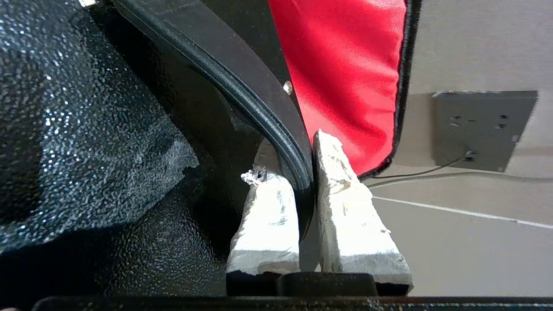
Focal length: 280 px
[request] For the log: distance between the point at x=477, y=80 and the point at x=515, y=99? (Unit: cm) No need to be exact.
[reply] 4 centimeters
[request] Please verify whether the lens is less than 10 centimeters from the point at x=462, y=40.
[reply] No
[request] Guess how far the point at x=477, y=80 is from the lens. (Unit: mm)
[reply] 283 millimeters
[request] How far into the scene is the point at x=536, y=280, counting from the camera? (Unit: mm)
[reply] 510 millimeters
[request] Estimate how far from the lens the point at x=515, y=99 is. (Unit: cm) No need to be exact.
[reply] 28 centimeters
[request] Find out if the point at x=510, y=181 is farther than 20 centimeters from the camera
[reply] Yes
